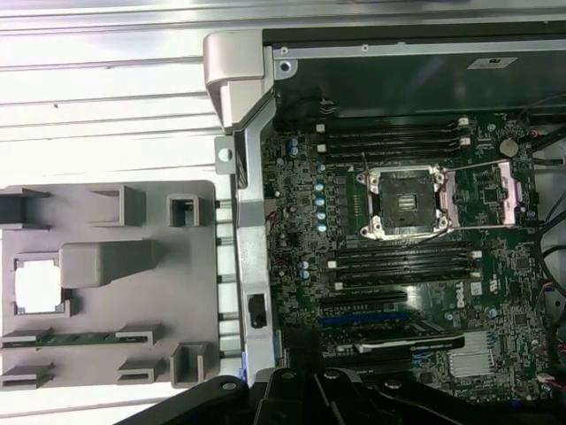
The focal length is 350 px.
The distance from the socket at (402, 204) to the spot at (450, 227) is 5.6 cm.
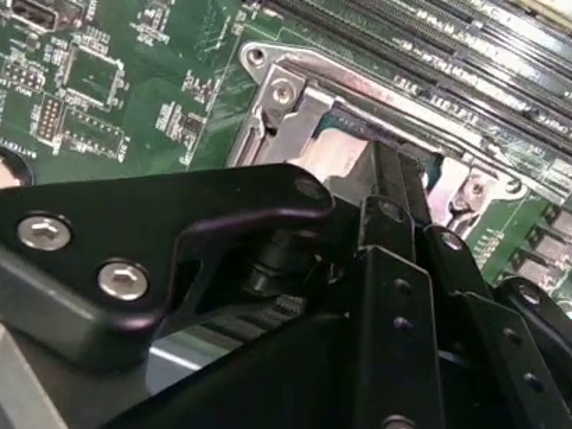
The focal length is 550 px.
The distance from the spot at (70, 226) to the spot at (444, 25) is 12.4 cm.
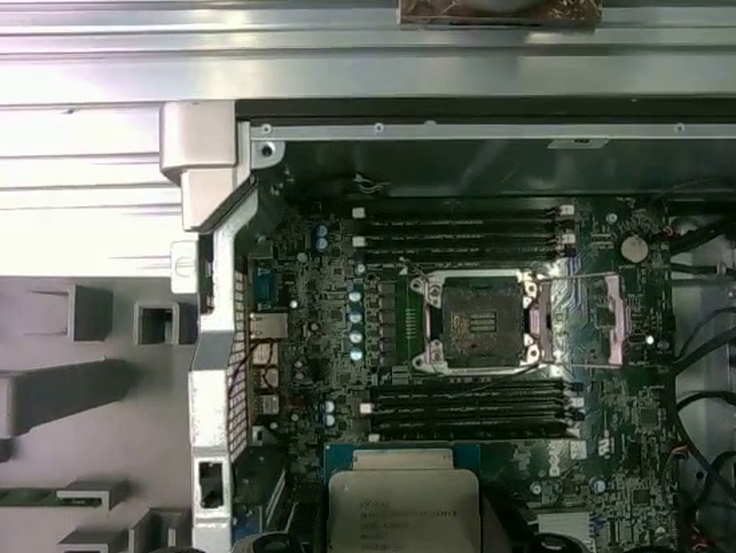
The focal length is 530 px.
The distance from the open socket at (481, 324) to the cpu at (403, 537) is 24.8 cm.
